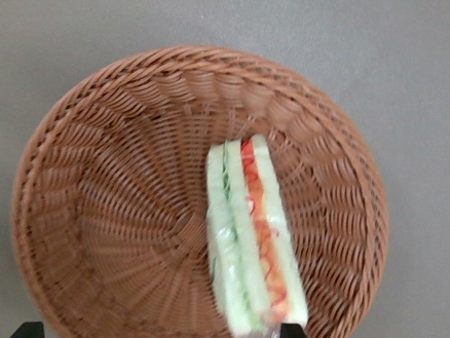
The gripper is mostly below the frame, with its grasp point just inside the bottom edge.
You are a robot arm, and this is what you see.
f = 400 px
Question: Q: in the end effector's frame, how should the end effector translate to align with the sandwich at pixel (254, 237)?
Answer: 5.3 cm to the right; 1.0 cm up

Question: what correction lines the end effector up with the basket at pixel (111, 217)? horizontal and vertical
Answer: 6.1 cm to the left; 0.6 cm up

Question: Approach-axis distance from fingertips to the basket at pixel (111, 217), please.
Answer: 19.8 cm

